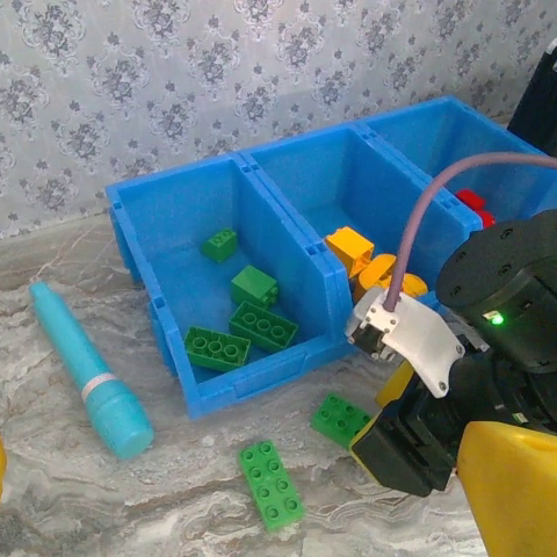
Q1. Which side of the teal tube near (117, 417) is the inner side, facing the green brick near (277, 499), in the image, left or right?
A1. right

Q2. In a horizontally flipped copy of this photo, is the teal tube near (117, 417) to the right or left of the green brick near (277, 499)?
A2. right

